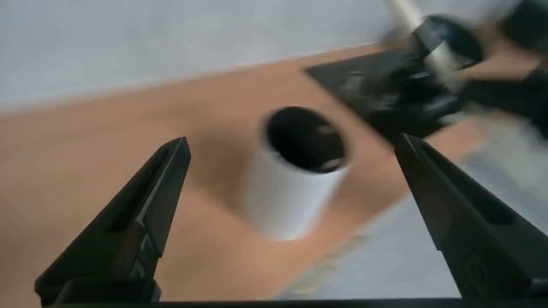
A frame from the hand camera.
(1) Compare the depth of the spot at pixel 441,289 and the spot at pixel 98,111; which is closer to the camera?
Solution: the spot at pixel 98,111
(2) Between the spot at pixel 44,75 and the spot at pixel 367,92, which is further from where the shot was taken?
Solution: the spot at pixel 367,92
(3) Does the spot at pixel 199,73 lie farther from the camera than the spot at pixel 297,194? Yes or no?
Solution: yes
(4) What is the distance between the camera and the spot at pixel 508,20? Don't use digits.
Solution: one hundred thirty-nine centimetres
(5) Please estimate how far the spot at pixel 199,73 lies from the spot at pixel 441,289. Don't use digits.
Solution: one hundred fifty-seven centimetres
(6) Can you measure the spot at pixel 98,111 to the spot at pixel 297,194? Don't use digits.
Solution: fifty centimetres
(7) What's the spatial distance between the spot at pixel 508,20 and the spot at pixel 44,75? Don't use digits.
Solution: one hundred ninety-four centimetres
